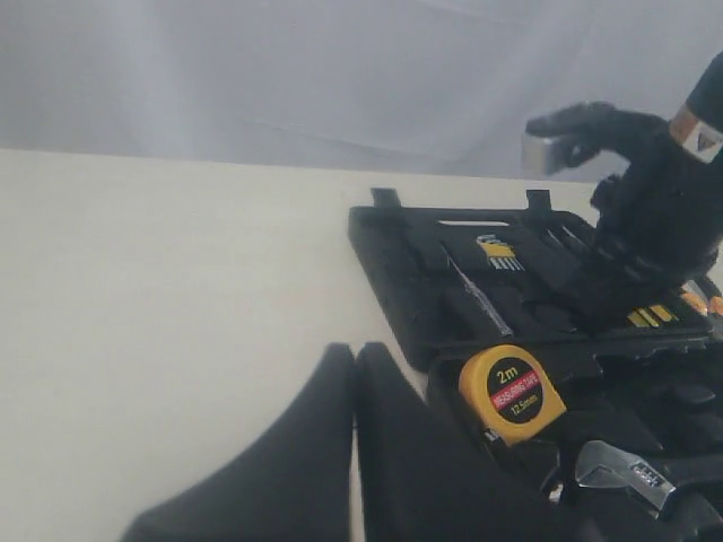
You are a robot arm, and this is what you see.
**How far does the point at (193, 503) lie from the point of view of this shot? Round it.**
approximately 6cm

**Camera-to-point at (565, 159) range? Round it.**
approximately 36cm

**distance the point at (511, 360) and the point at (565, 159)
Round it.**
approximately 13cm

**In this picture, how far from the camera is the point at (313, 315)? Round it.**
approximately 44cm

